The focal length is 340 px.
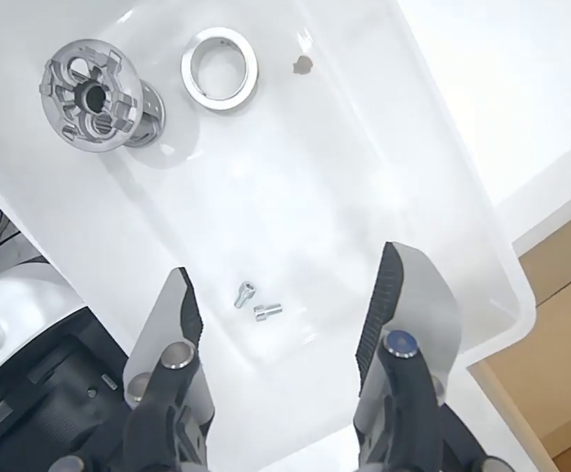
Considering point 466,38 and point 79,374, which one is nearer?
point 466,38

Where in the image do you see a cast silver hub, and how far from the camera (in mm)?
[93, 95], 185 mm

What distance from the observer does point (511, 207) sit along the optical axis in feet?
0.794

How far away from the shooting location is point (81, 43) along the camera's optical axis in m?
0.179

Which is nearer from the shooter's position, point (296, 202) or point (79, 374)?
point (296, 202)

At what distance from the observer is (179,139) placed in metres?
0.242

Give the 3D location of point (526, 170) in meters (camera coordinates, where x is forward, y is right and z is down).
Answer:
(0.237, 0.176, -0.047)

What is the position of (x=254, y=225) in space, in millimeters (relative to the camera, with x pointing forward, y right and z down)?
(252, -24, -7)

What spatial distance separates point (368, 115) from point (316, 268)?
4.57 inches

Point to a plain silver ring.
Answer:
(219,69)

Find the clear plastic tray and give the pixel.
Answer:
(452, 162)

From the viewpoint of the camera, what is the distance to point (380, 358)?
8.1cm

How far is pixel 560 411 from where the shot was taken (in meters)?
0.265

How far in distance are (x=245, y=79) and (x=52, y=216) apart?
17.2 centimetres

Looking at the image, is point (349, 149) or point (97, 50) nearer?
point (97, 50)

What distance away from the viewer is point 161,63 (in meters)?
0.232

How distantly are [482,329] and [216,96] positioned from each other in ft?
0.720

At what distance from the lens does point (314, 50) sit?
22.8 cm

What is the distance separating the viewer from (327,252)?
0.253 m

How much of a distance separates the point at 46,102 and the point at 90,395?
0.555m
